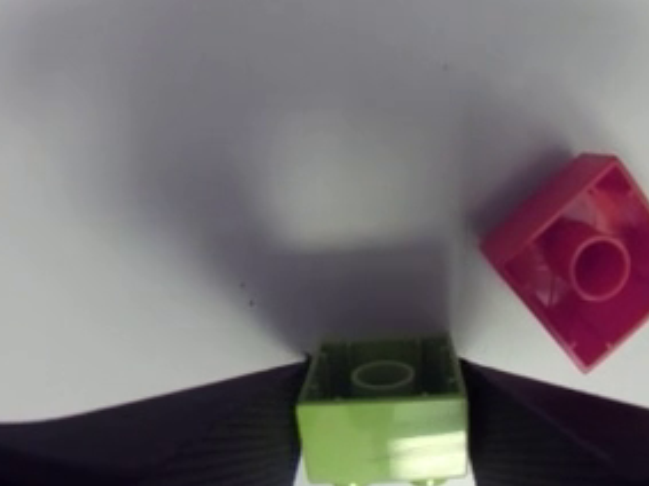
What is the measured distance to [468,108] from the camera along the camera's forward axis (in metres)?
0.107

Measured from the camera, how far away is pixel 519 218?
0.341ft

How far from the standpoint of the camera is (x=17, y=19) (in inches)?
4.56

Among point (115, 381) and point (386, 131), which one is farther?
point (115, 381)

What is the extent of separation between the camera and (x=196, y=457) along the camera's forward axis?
0.228 feet

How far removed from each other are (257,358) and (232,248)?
28 mm

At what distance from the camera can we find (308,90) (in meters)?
0.111

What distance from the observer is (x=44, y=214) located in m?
0.125

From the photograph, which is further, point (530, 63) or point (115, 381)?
point (115, 381)

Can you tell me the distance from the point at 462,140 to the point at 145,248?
7.8 centimetres

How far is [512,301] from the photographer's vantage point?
0.375ft

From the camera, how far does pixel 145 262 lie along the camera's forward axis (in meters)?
0.123

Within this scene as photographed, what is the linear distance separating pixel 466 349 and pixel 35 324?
4.62 inches

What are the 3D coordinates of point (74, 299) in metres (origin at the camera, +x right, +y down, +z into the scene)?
(-0.067, 0.015, 0.128)

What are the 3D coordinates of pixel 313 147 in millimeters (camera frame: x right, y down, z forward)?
(-3, -21, 113)

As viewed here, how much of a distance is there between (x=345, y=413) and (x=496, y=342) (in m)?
0.041

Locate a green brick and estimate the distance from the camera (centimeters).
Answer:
(384, 409), 9.7 centimeters
